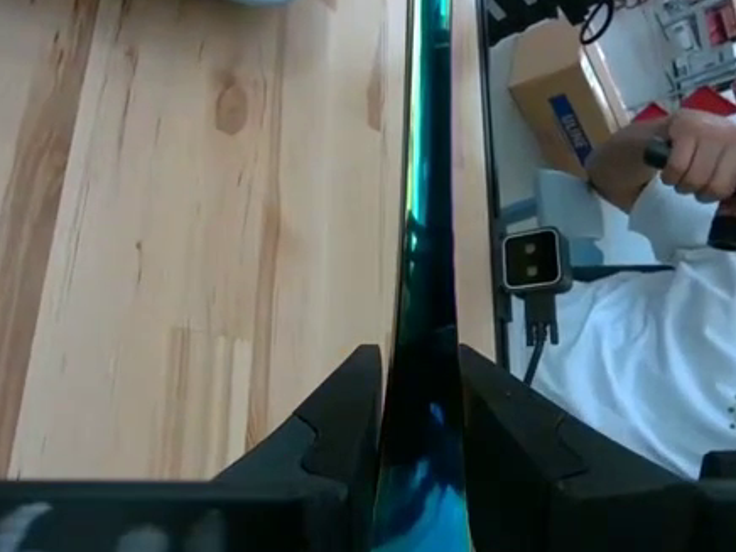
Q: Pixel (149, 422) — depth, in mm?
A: 200 mm
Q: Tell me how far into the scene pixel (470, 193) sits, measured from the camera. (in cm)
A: 43.7 cm
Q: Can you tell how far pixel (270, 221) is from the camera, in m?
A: 0.265 m
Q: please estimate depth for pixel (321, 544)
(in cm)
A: 3.8 cm
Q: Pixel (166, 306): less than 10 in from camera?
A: yes
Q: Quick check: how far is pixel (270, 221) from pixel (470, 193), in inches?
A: 8.6 in
